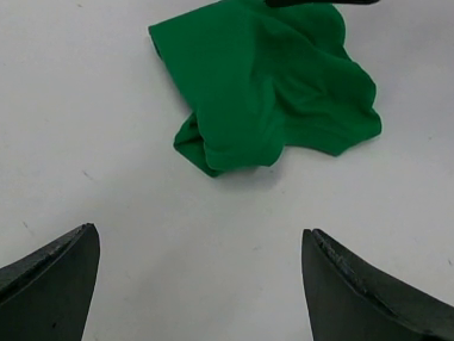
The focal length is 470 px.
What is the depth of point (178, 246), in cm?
37.7
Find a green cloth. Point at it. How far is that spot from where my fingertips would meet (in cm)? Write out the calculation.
Where the fingertips would meet: pixel (197, 237), depth ≈ 14.9 cm
Green cloth: pixel (267, 76), depth ≈ 44.2 cm
Ahead = object depth - fingertip depth = 44.2 - 14.9 = 29.3 cm
Right of the fingertips ≈ 5.4 cm
Down from the fingertips ≈ -11.7 cm
Distance = √(ahead² + right² + down²) = √(29.3² + 5.4² + (-11.7)²) = 32.0 cm
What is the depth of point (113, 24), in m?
0.484
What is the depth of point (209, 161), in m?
0.394
